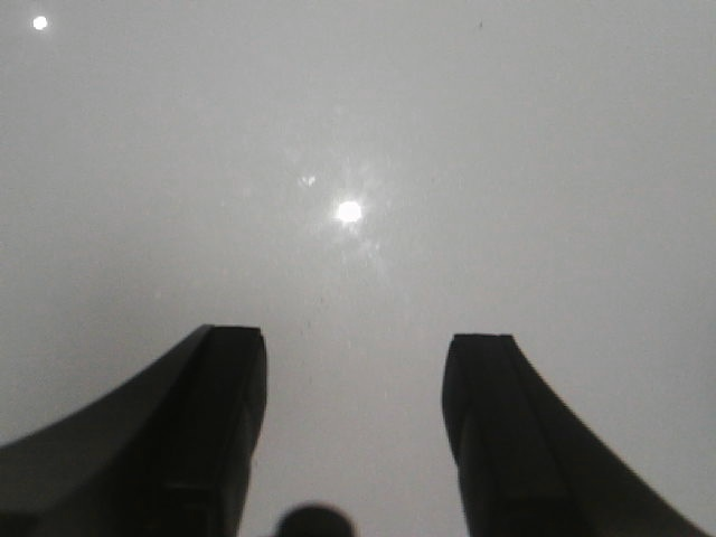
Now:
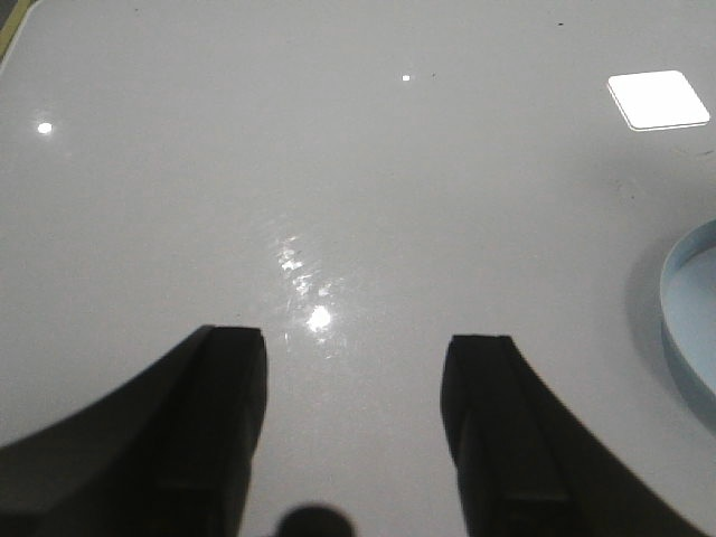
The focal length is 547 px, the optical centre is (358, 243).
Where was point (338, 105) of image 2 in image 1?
[354, 73]
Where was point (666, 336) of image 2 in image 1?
out of view
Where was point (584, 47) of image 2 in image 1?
out of view
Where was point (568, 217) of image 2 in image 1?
[669, 236]
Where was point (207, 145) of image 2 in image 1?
[194, 145]
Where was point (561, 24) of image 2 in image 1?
out of view
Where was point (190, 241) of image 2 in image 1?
[186, 288]
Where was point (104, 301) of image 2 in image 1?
[93, 378]
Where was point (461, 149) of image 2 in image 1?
[520, 134]
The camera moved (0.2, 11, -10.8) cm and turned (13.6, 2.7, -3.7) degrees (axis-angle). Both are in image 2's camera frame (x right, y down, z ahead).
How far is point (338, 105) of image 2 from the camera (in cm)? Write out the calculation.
In image 1: (354, 73)
Lens distortion: small
Without the rotation = (354, 73) rotated by (-13.6, -2.7, 3.7) degrees = (335, 207)
Parallax in y = 207 − 105 = 102 px
Pixels from centre = 207 − 243 = -36 px
Depth = (focal length × move down − pixels from centre × move ahead) / parallax = (547 × 11 − (-36) × (-10.8)) / 102 = (6017 − 388.8) / 102 = 5628.2 / 102 = 55.2 cm
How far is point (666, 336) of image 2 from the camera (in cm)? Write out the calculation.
In image 1: out of view, so can't triangulate
Depth ≈ 37.0 cm
